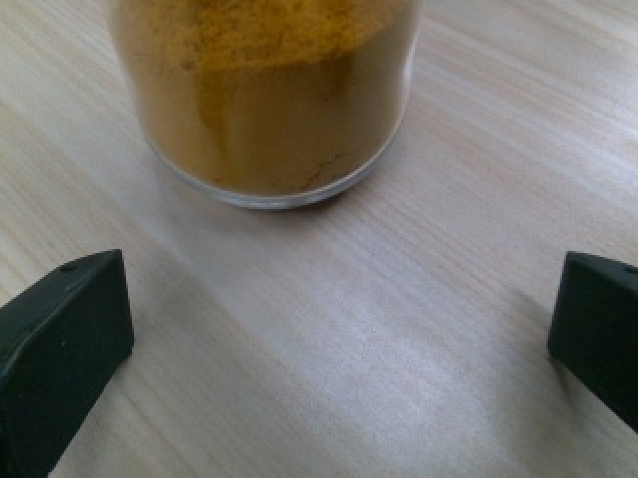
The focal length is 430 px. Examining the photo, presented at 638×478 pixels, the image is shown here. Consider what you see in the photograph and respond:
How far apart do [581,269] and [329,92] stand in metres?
0.069

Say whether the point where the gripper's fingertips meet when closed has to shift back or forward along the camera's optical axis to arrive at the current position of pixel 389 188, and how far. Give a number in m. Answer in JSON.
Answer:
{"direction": "forward", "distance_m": 0.042}

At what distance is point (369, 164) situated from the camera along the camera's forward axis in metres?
0.144

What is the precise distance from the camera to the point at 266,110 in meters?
0.109

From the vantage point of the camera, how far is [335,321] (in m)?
0.133

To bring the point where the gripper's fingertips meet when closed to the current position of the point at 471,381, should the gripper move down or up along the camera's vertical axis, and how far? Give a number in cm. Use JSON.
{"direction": "down", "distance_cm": 3.4}

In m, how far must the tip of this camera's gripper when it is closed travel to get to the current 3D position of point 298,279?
0.029

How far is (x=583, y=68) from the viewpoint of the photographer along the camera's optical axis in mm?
178

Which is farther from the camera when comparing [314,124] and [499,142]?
[499,142]

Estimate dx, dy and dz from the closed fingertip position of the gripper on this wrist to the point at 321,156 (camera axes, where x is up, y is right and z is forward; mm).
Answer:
(31, -3, 14)

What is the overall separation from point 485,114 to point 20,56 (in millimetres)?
192

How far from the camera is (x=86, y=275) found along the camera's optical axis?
0.257 feet

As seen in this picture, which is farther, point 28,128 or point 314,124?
point 28,128

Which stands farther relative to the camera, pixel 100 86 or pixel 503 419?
pixel 100 86

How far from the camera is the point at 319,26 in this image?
0.096 m

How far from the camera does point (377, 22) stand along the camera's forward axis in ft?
0.338

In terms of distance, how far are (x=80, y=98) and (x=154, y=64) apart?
0.086 metres

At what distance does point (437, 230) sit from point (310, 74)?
0.071 meters

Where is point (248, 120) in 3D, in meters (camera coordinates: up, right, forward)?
(0.031, -0.018, 0.111)

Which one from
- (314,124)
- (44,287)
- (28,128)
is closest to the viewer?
(44,287)

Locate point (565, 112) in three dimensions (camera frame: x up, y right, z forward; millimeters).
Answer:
(48, 94, 168)

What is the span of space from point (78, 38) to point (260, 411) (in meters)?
0.173

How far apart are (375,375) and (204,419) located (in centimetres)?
5.0

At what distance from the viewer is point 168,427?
0.382 feet

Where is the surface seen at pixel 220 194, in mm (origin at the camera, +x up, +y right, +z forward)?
(14, -32, 138)

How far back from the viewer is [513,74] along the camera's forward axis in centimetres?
17.7

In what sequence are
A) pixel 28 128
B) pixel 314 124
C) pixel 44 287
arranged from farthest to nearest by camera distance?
pixel 28 128 → pixel 314 124 → pixel 44 287
